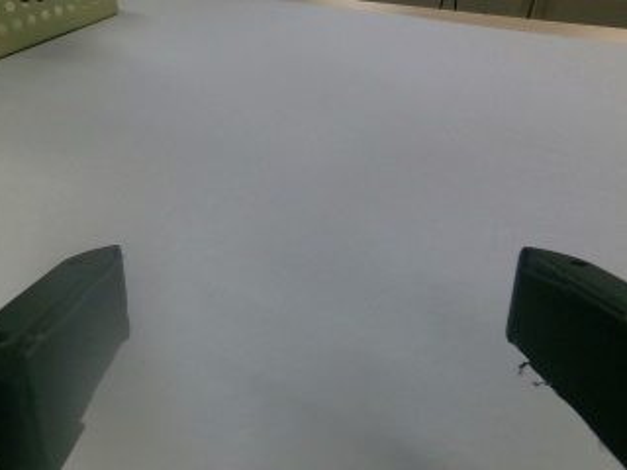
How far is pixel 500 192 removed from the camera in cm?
21.7

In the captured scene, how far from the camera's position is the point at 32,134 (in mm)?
270

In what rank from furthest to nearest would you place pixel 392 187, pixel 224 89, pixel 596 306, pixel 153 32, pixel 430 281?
pixel 153 32 > pixel 224 89 > pixel 392 187 > pixel 430 281 > pixel 596 306

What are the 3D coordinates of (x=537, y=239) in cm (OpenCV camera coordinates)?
(9.7, 0.2, 19.4)

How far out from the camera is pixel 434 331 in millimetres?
161

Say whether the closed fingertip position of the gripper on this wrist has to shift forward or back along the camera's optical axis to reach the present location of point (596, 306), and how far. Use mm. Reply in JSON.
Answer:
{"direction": "back", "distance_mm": 35}

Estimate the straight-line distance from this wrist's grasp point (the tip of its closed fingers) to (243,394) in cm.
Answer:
6.2

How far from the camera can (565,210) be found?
20.7 centimetres

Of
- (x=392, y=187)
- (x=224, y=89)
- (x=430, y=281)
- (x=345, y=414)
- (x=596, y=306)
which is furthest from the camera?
(x=224, y=89)

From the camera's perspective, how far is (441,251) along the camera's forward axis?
0.622 feet

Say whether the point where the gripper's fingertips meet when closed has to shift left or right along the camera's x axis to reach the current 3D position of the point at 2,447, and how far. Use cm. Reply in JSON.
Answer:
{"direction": "left", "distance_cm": 4.3}

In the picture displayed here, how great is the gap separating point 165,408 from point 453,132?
21.3cm

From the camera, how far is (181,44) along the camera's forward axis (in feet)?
1.242

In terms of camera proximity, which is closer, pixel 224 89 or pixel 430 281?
pixel 430 281

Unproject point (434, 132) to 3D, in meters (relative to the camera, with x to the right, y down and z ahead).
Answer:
(0.070, -0.061, 0.258)

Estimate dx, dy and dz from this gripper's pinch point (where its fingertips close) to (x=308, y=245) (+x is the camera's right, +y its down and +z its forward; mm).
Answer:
(-2, -2, 81)

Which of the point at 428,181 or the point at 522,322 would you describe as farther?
the point at 428,181

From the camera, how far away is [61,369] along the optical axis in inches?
2.46

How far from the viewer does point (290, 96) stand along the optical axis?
0.297 m

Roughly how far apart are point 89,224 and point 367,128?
168 mm

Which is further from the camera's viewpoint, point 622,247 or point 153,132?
point 153,132

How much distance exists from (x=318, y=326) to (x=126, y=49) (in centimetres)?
34.1

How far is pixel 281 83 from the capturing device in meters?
0.312

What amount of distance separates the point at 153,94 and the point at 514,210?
0.823 feet

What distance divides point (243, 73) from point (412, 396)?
27.1 centimetres

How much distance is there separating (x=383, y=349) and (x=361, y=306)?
0.020m

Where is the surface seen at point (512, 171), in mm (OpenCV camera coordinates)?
(102, -33, 229)
